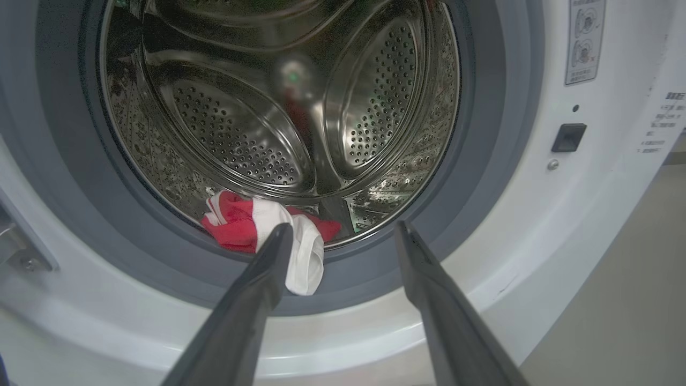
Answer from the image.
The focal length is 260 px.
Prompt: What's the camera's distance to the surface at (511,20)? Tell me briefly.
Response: From the lens, the surface at (511,20) is about 137 mm away.

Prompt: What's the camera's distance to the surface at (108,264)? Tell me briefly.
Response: From the lens, the surface at (108,264) is about 183 mm away.

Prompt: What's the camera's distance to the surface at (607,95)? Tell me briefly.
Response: From the lens, the surface at (607,95) is about 168 mm away.

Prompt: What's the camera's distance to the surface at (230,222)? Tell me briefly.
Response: From the lens, the surface at (230,222) is about 256 mm away.

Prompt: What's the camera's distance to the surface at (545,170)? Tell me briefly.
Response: From the lens, the surface at (545,170) is about 197 mm away.

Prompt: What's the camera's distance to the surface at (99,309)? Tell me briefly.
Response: From the lens, the surface at (99,309) is about 201 mm away.

